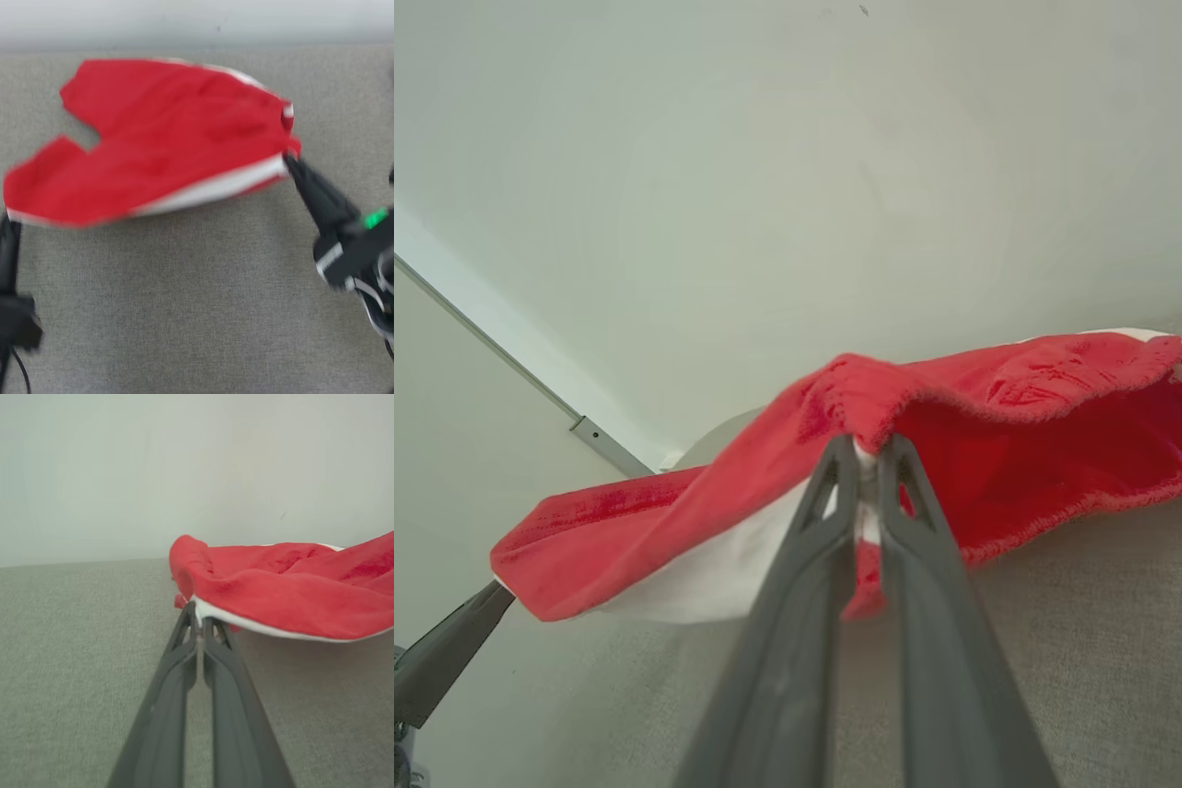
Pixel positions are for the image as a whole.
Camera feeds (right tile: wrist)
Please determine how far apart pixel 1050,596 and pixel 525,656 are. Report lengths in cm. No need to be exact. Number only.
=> 37
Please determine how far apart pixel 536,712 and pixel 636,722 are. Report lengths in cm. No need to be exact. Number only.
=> 11
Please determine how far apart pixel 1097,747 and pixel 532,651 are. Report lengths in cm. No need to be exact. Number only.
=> 37
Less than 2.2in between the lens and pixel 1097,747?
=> no
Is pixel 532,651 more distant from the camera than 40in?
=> no
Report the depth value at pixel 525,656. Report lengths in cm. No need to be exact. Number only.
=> 40
